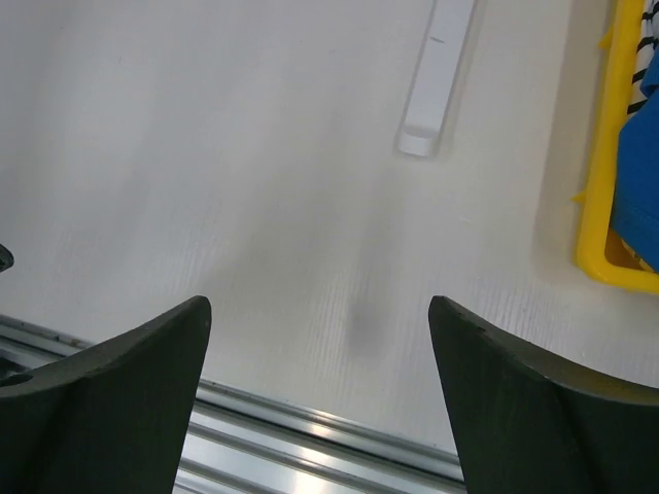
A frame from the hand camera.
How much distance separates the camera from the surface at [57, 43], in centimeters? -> 42.5
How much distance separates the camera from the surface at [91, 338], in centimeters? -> 37.1
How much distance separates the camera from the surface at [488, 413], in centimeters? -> 9.8
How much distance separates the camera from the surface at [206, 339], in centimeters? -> 14.5
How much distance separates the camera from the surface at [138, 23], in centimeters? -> 40.8
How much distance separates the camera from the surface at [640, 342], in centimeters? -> 28.5
